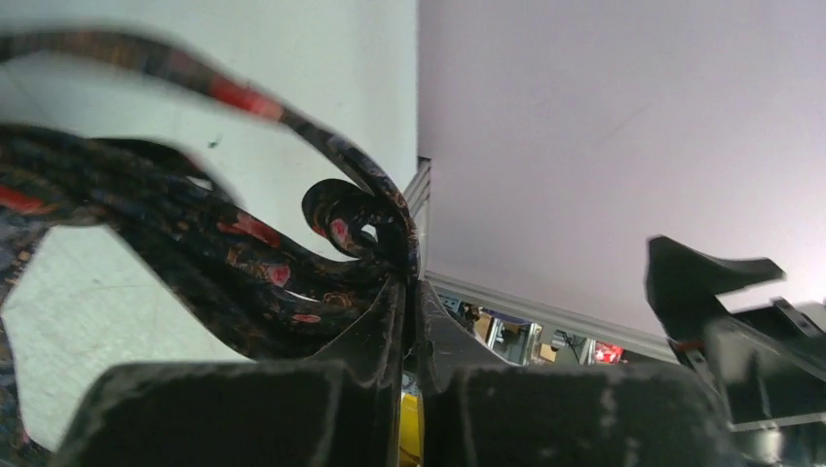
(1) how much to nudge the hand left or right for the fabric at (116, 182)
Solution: Something like 11.3 cm to the left.
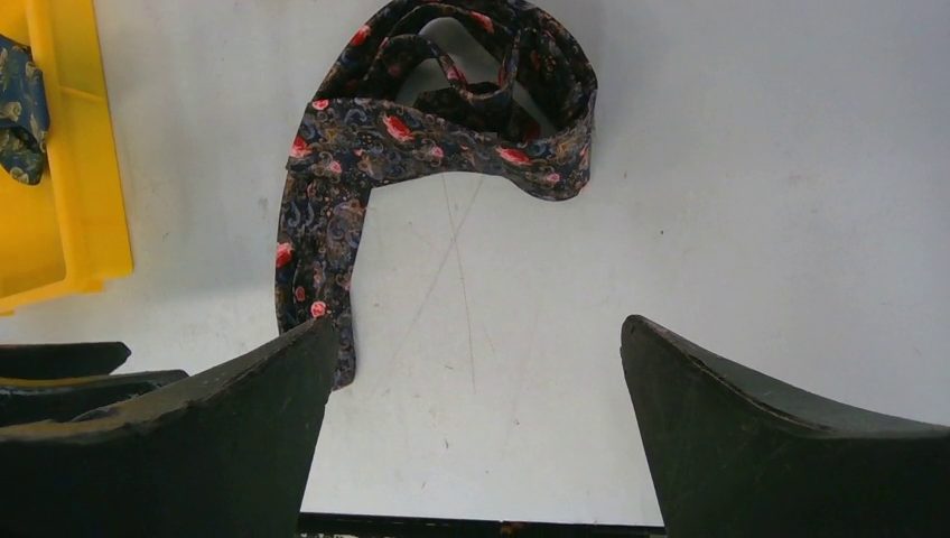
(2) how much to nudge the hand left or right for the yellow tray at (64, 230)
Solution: Something like 35.5 cm to the left.
